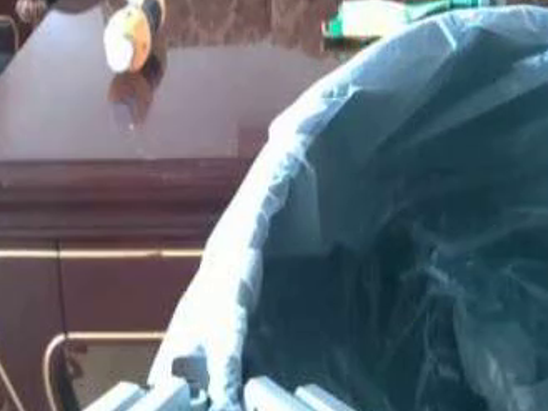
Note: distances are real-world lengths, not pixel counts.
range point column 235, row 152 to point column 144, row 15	27.1 cm
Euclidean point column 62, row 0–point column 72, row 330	61.0 cm
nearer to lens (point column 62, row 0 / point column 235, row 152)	point column 235, row 152
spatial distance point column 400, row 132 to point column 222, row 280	9.8 cm
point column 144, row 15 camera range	75.0 cm
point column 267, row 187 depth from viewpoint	18.3 cm
